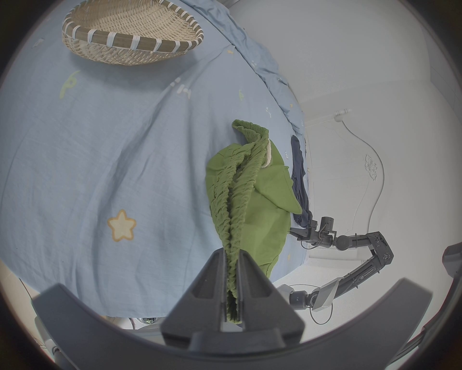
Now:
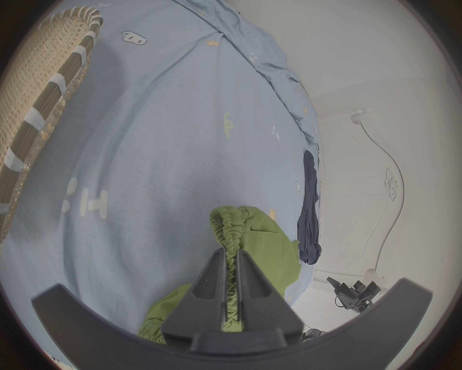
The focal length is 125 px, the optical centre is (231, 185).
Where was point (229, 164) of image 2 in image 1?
[242, 112]
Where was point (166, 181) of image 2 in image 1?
[215, 102]
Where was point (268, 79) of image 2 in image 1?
[263, 79]
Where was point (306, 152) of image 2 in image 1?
[293, 136]
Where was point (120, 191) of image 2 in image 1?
[196, 95]
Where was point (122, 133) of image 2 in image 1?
[198, 76]
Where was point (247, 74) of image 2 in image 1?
[249, 73]
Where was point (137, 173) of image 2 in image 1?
[204, 93]
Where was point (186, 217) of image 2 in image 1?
[222, 122]
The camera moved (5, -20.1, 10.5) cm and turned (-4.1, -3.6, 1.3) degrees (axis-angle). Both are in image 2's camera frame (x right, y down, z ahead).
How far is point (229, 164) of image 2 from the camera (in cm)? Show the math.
Same point in image 1: (242, 112)
Lens distortion: too large to triangulate
Estimated depth ≈ 20.7 cm
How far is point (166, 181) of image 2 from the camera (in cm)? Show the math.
Same point in image 1: (215, 102)
Lens distortion: too large to triangulate
Estimated depth ≈ 13.5 cm
